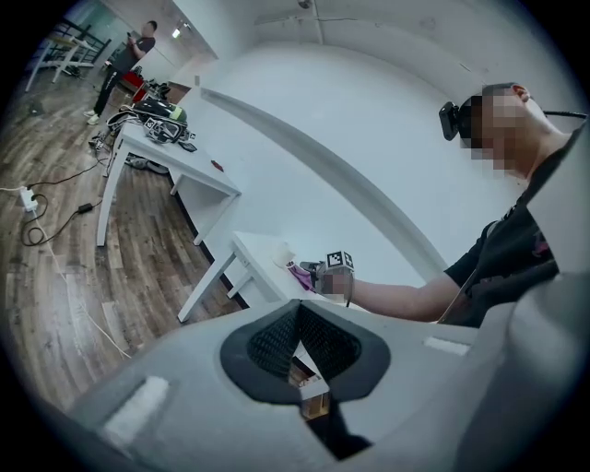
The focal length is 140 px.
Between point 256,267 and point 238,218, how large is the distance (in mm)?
831

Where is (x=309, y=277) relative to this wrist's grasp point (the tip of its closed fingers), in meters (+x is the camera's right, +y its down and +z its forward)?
(0.059, 0.192, 0.602)

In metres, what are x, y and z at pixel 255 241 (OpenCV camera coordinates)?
(-0.184, 0.048, 0.614)

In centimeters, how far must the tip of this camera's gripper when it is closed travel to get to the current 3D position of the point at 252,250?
45.9

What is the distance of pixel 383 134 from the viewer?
808 mm

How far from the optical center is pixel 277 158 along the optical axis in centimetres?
114.7

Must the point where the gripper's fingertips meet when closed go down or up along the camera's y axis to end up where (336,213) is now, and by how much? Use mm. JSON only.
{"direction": "up", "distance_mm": 186}

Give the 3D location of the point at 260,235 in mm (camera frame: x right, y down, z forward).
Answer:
(-190, 22, 721)

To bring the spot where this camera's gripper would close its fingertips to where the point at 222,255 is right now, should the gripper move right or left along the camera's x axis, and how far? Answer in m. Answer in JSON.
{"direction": "left", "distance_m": 0.323}

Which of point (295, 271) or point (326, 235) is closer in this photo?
point (295, 271)

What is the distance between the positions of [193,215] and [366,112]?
1.935 m

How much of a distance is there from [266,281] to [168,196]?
1.817 metres

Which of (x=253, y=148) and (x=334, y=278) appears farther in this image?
(x=253, y=148)

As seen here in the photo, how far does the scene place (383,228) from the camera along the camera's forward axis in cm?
90.3

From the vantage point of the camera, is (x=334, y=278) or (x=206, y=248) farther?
(x=206, y=248)

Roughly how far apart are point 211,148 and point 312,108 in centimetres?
121.4

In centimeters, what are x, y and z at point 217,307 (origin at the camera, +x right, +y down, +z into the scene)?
(-61.9, 59.5, 92.3)

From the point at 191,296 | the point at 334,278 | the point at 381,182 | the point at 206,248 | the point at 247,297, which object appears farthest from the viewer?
the point at 206,248

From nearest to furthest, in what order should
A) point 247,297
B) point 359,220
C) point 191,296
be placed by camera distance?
point 191,296 < point 359,220 < point 247,297

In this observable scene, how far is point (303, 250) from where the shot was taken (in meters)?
1.028

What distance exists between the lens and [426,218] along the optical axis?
704mm

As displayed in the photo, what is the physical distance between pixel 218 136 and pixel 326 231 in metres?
1.658

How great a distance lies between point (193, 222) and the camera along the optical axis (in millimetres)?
1325

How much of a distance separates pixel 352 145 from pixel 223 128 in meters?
1.520

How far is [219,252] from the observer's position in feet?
3.972

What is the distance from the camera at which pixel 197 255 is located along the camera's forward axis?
45.71 inches

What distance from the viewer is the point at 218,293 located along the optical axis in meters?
1.030
